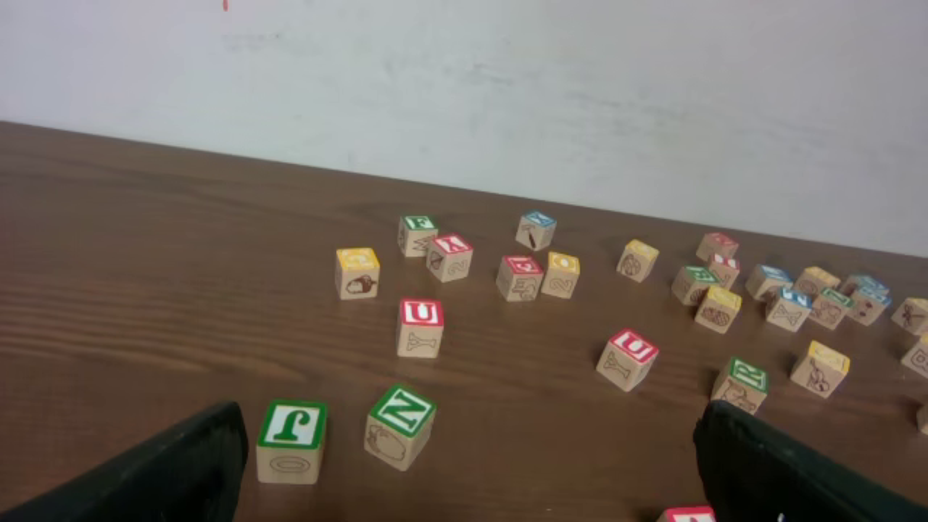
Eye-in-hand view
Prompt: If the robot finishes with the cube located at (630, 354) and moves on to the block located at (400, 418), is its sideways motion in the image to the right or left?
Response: left

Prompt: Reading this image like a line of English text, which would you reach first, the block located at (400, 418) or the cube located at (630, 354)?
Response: the block

